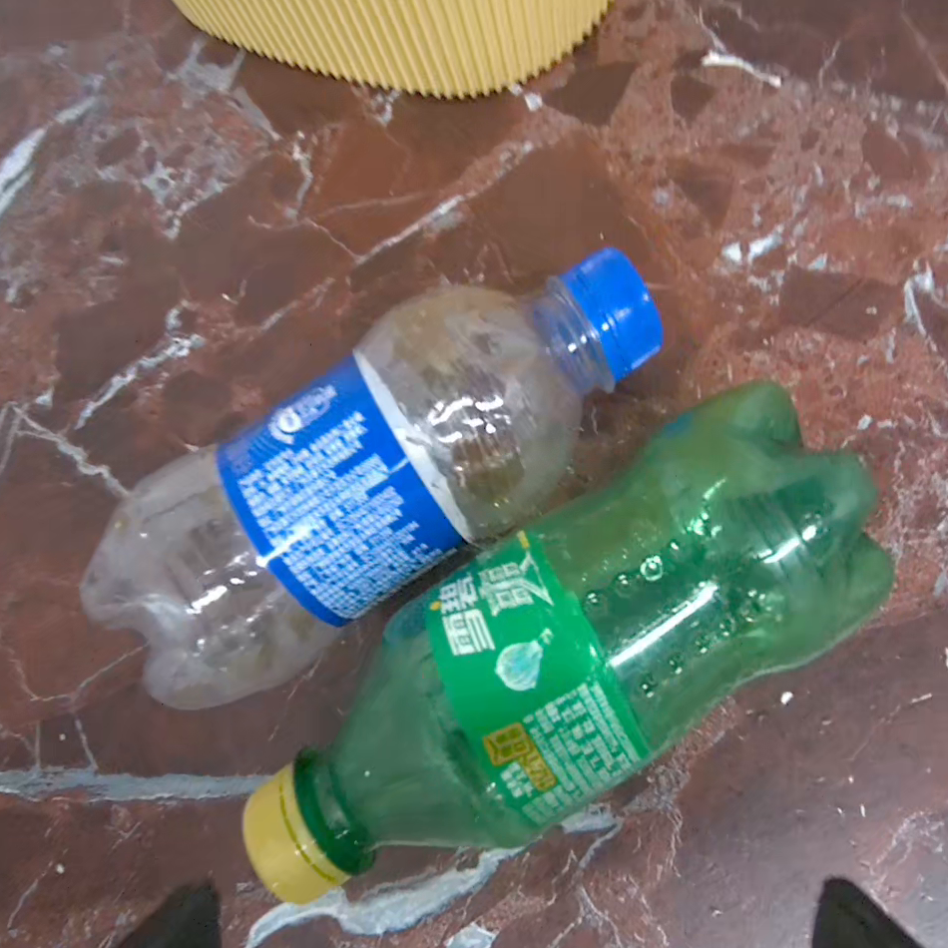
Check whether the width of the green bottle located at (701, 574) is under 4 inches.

Yep

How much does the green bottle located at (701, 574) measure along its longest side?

Around 6.2 inches long.

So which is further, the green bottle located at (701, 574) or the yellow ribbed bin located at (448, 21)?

The farther one is the yellow ribbed bin.

